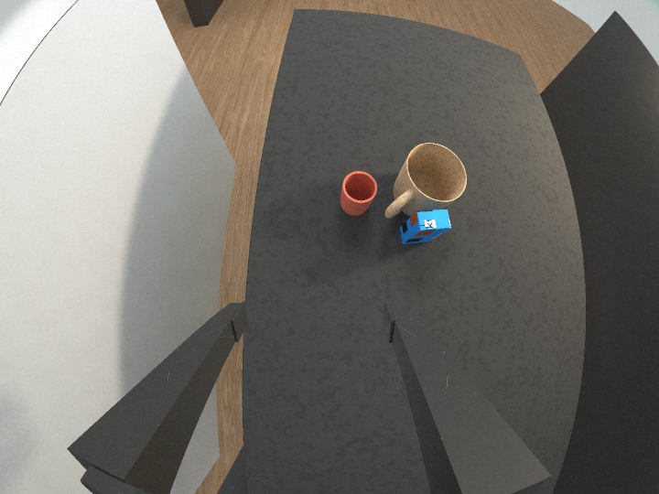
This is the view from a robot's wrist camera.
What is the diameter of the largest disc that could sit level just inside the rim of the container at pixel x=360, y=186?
3.3cm
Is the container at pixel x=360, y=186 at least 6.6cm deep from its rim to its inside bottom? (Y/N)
N
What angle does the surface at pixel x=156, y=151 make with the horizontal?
90 degrees
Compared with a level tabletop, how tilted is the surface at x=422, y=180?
0 degrees
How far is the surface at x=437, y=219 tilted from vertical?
90 degrees
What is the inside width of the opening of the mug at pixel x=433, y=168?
7.1cm
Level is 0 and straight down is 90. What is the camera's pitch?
78 degrees
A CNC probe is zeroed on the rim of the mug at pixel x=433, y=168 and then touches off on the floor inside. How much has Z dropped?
6.5cm
